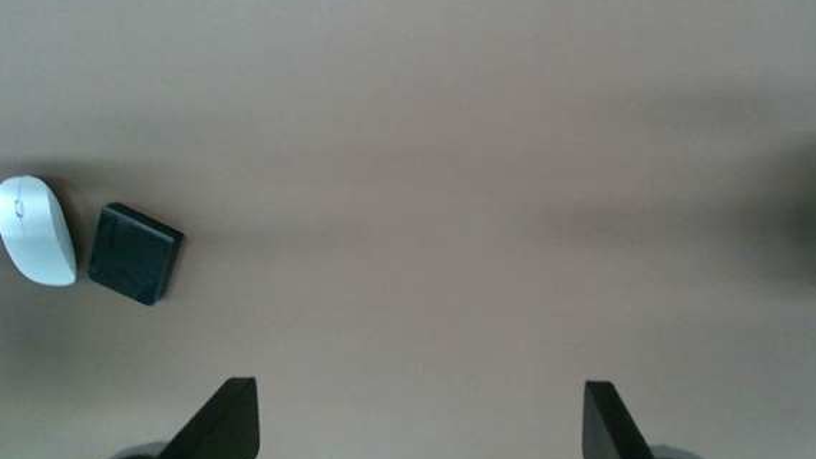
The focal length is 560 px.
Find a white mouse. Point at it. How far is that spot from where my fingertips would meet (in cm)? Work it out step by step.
Where the fingertips would meet: at (426, 395), depth ≈ 16.4 cm
White mouse: at (33, 225), depth ≈ 50.0 cm
Ahead = object depth - fingertip depth = 50.0 - 16.4 = 33.6 cm
Right of the fingertips ≈ -37.9 cm
Down from the fingertips ≈ -3.0 cm
Distance = √(ahead² + right² + down²) = √(33.6² + (-37.9)² + (-3.0)²) = 50.7 cm
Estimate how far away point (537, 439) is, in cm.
55.3
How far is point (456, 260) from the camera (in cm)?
50.0
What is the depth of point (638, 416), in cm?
53.1
